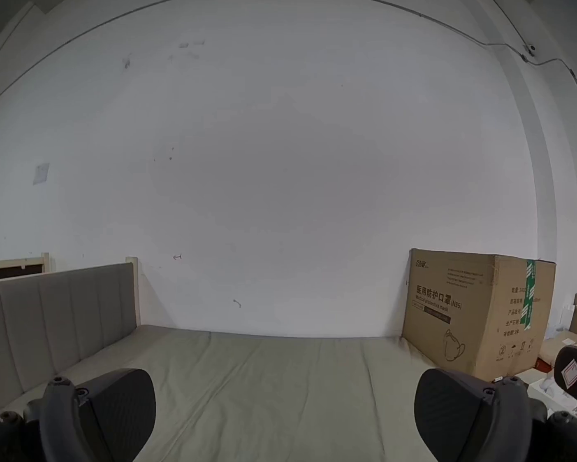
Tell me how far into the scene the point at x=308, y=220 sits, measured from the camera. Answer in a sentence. It's roughly 116.9 cm from the lens.
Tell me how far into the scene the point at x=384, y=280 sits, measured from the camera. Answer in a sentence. It's roughly 116.2 cm from the lens.
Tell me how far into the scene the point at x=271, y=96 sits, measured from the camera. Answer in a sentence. It's roughly 120.8 cm from the lens.
